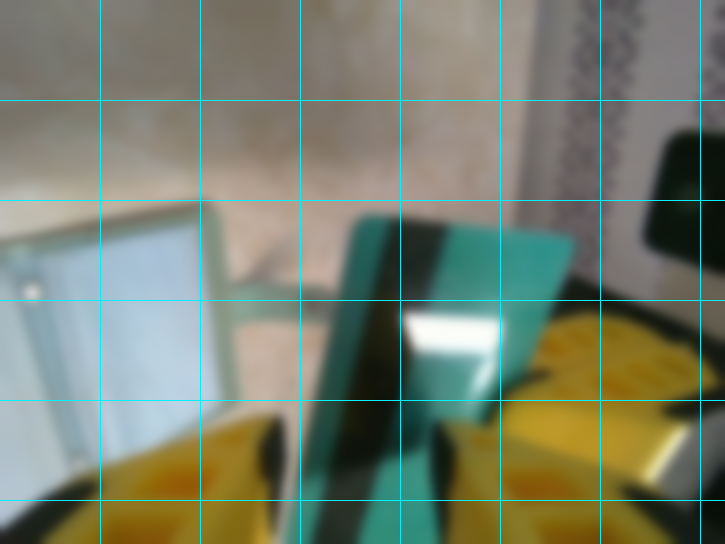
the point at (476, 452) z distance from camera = 7.4 centimetres
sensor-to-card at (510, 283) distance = 8.9 centimetres
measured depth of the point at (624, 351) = 12.0 centimetres
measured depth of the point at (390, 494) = 9.7 centimetres
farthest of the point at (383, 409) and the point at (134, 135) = the point at (134, 135)
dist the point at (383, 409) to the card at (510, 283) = 3.6 centimetres
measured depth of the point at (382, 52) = 28.8 centimetres
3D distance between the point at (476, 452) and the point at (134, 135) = 16.6 centimetres
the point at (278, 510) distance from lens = 8.8 centimetres
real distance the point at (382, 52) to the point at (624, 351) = 24.3 centimetres
